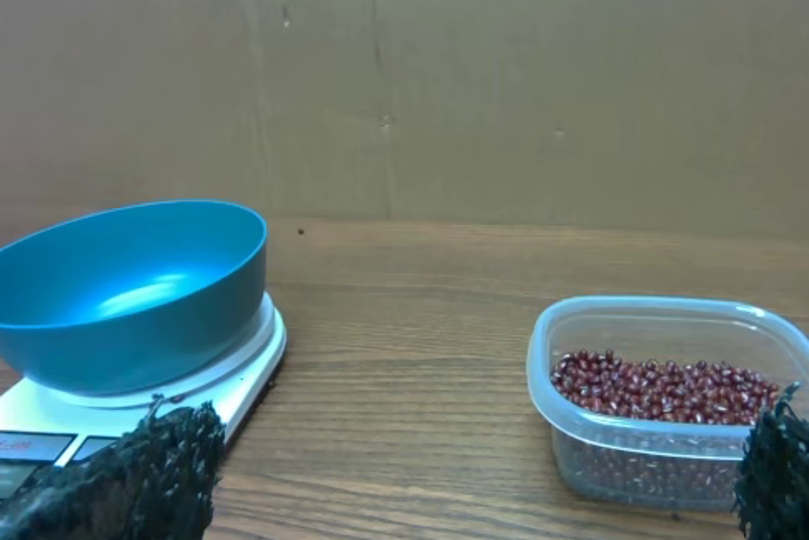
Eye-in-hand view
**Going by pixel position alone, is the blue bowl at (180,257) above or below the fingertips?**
Above.

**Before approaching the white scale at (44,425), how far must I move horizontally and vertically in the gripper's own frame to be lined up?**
261 millimetres to the left; 158 millimetres down.

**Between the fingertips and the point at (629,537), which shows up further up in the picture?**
The fingertips.

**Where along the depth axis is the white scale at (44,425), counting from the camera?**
313 millimetres.

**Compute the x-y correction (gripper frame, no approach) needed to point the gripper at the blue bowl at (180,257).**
240 millimetres to the left; 115 millimetres down.

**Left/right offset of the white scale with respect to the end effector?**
261 millimetres to the left.

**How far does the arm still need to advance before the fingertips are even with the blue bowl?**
299 millimetres.

